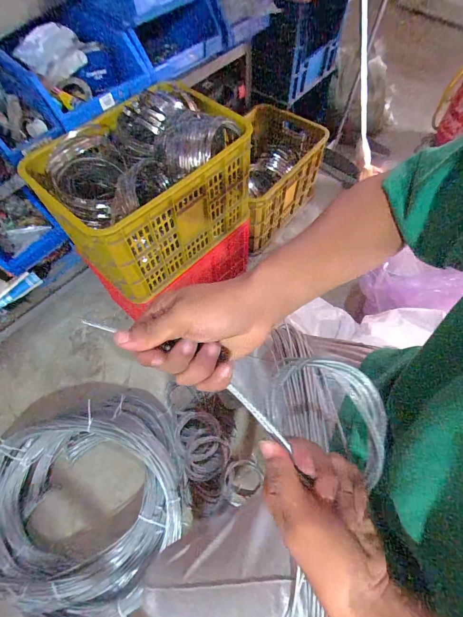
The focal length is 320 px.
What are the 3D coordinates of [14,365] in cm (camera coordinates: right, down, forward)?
(-90.7, 23.7, 131.7)

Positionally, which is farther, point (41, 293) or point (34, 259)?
point (41, 293)

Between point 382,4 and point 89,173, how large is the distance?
141.1 cm

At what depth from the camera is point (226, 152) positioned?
0.784 metres

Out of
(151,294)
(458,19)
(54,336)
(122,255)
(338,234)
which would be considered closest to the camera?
(338,234)

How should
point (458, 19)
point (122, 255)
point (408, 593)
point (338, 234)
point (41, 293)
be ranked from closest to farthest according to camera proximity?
point (408, 593), point (338, 234), point (122, 255), point (41, 293), point (458, 19)

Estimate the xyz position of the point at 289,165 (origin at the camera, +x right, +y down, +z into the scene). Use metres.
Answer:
(0.268, -0.662, 1.461)

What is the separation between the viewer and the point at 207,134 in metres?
0.802

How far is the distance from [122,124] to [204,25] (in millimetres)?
429

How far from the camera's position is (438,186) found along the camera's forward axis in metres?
0.274

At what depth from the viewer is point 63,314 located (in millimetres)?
1374

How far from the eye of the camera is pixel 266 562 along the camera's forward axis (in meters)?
0.399

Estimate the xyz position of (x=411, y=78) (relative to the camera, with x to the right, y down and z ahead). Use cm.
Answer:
(104.4, -133.3, 182.9)

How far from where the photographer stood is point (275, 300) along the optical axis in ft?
0.912

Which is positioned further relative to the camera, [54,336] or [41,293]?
[54,336]

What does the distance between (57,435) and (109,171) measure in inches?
32.67

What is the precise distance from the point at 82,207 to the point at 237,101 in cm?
111.7

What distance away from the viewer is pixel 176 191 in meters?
0.744

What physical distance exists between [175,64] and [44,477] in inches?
54.57

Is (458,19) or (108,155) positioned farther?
(458,19)

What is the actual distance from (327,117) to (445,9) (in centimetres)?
87.7

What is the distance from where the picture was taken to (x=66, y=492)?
1.008m

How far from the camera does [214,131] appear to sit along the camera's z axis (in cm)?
79.9
